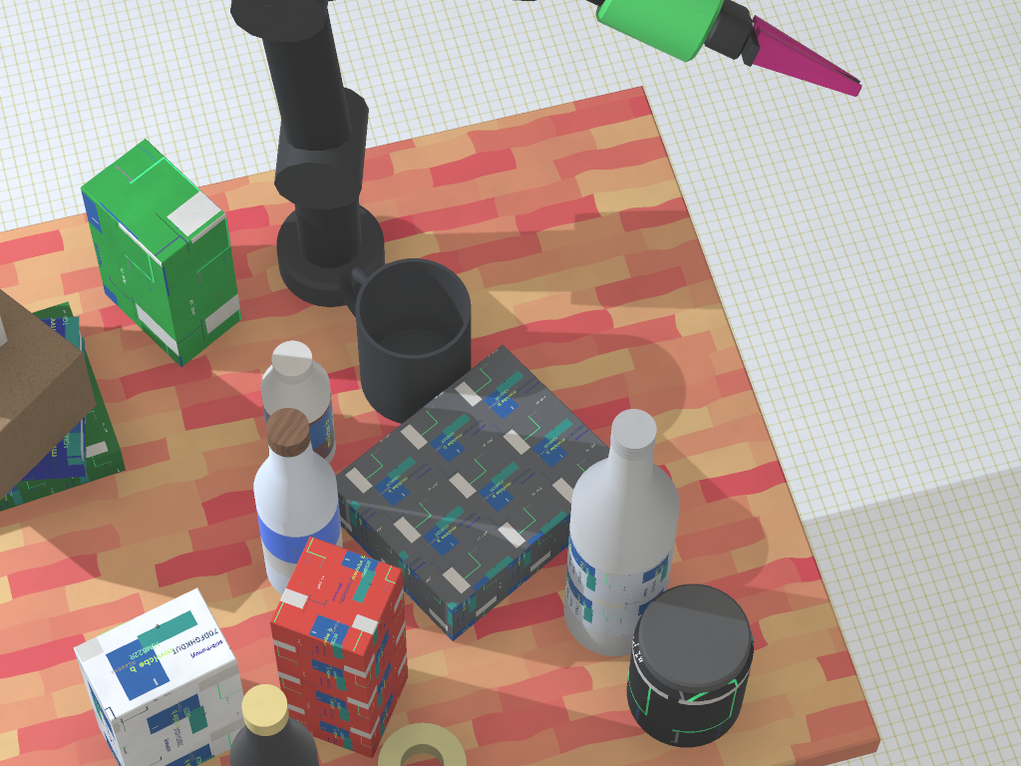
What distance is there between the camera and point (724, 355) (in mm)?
2219

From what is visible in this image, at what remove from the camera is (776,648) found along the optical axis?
6.888 ft

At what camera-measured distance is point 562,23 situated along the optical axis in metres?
3.209

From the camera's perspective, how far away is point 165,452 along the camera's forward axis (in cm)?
217.2

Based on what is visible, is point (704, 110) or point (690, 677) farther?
point (704, 110)

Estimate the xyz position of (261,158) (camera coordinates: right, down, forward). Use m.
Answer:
(-0.279, -0.252, 3.117)

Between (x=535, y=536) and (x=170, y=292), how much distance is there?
1.093 ft

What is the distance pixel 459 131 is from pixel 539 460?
1.142ft

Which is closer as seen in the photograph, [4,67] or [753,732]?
[753,732]

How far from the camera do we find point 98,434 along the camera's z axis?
7.016 feet

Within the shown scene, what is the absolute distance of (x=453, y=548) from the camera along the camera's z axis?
2069 millimetres

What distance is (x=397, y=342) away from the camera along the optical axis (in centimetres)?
221.6

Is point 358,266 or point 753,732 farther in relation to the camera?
point 358,266

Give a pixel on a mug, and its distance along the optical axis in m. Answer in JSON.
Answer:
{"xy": [409, 325], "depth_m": 2.217}

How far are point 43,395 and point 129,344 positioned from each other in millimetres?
197

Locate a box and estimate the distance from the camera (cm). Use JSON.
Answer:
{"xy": [165, 685], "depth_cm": 191.5}

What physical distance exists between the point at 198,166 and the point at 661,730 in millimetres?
1270

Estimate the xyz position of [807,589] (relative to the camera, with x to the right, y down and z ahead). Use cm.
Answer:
(22.7, 15.8, 212.3)

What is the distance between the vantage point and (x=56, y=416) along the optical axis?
2.066 meters
